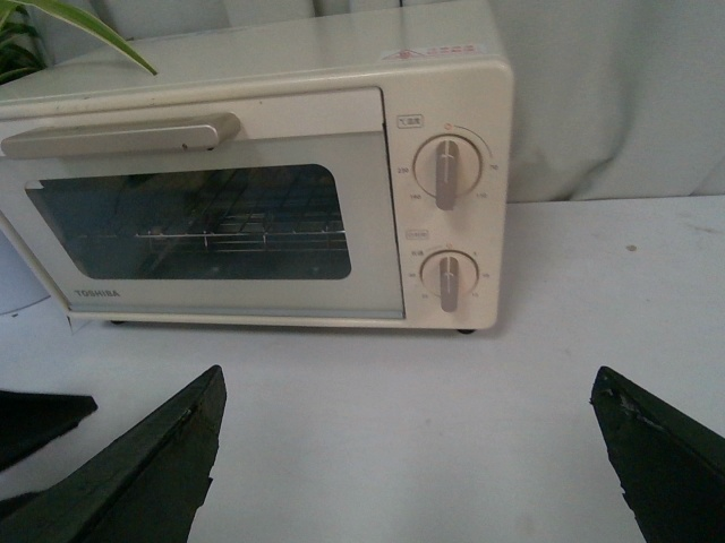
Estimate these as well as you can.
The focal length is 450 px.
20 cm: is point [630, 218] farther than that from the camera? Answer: yes
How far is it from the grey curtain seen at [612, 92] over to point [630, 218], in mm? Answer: ~126 mm
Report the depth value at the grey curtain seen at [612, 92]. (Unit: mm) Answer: ~390 mm
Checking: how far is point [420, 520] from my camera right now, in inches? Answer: ~9.7 in
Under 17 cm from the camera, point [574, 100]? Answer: no
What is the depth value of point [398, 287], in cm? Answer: ~30.2 cm
